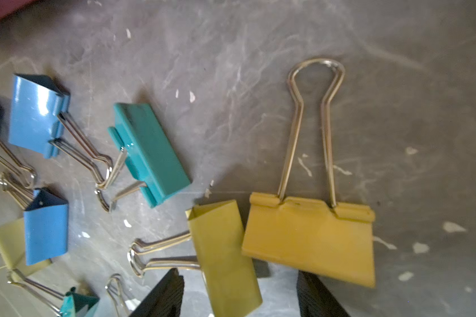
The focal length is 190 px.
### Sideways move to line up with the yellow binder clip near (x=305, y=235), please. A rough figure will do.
right by 0.03 m

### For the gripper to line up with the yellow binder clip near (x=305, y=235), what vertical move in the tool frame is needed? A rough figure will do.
up by 0.03 m

